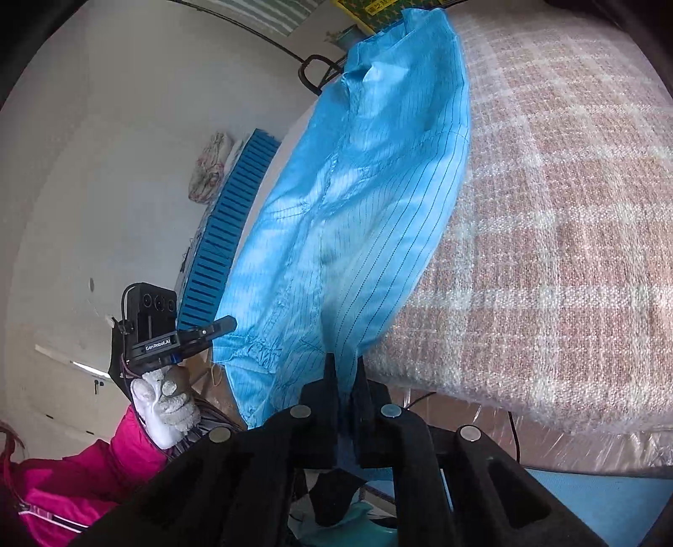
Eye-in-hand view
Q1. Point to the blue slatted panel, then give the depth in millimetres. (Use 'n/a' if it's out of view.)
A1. (227,236), 1696 mm

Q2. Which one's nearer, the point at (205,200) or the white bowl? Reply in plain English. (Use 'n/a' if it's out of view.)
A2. n/a

